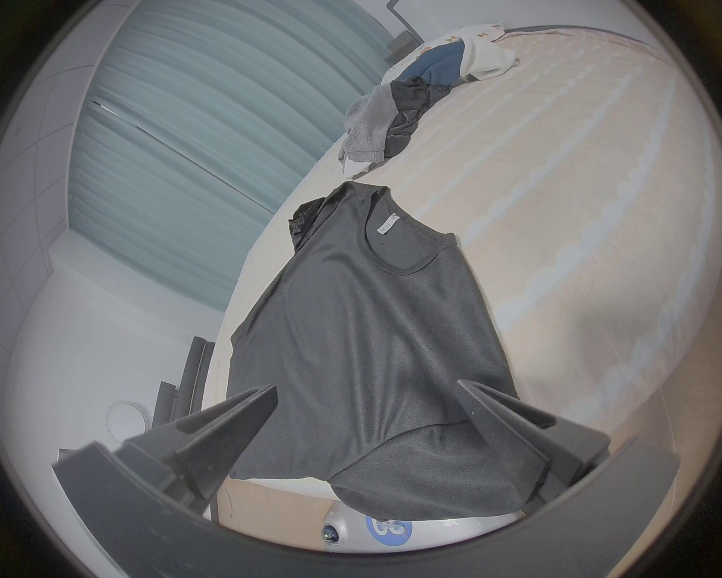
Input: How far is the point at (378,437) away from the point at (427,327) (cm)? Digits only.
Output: 9.4
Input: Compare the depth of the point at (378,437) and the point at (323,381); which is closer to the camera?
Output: point at (378,437)
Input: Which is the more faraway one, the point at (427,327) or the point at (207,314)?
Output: point at (207,314)
